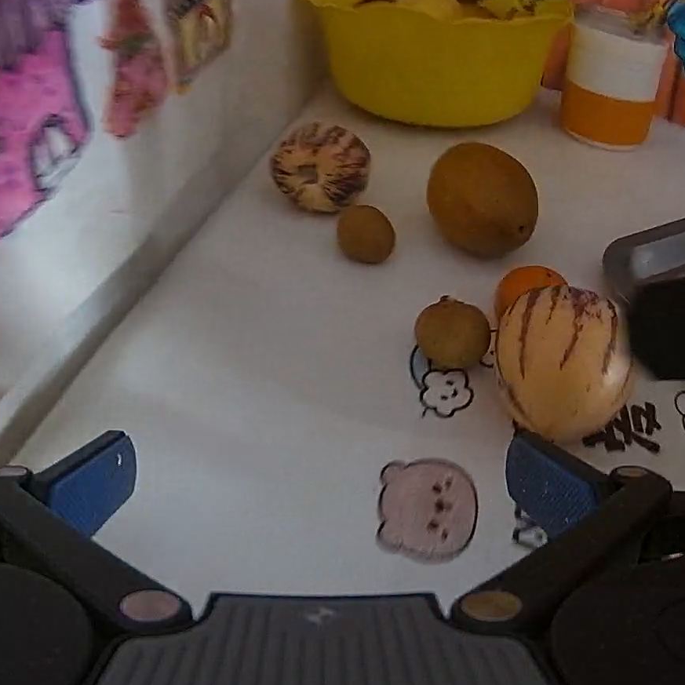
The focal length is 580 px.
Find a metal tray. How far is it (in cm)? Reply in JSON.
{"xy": [675, 256], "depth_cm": 28.0}
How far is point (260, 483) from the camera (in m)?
0.179
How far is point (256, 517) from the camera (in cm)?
16.8
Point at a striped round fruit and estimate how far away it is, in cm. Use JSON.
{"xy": [562, 348], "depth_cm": 17.1}
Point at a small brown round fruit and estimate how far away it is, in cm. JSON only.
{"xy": [453, 331], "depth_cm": 21.4}
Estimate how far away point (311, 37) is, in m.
0.447
